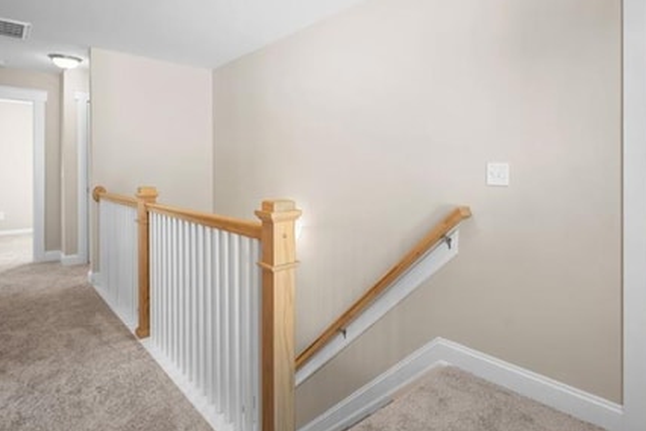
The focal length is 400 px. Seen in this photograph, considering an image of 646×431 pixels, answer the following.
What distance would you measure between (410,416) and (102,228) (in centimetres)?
309

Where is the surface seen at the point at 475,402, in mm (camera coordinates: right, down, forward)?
(725, 867, 1869)

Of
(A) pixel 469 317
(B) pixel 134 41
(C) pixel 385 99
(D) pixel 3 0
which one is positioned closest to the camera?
(A) pixel 469 317

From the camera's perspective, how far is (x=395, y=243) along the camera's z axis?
8.60 feet

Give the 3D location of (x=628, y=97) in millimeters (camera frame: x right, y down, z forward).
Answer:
(1248, -476, 1407)

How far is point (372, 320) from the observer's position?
2.80 m

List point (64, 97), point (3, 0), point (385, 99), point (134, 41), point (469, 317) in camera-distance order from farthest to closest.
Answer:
point (64, 97), point (134, 41), point (3, 0), point (385, 99), point (469, 317)

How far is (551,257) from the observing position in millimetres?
1756

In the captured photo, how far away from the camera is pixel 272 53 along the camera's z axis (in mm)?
3831

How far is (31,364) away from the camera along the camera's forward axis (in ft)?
8.72

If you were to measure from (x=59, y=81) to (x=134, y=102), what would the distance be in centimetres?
182

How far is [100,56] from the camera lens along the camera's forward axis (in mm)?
4233

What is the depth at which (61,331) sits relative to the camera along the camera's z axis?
10.3 ft

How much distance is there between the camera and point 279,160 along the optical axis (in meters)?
3.83

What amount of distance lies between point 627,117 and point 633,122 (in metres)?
0.03

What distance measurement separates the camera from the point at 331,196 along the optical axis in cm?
319

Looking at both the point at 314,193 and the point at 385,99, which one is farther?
the point at 314,193

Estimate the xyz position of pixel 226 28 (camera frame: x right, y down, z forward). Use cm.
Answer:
(-81, -164, 348)

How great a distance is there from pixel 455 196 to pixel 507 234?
1.22ft

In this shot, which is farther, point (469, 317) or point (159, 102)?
point (159, 102)

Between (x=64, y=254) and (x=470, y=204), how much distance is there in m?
5.14

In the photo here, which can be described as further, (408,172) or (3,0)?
(3,0)

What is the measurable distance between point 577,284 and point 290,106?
2.75 meters
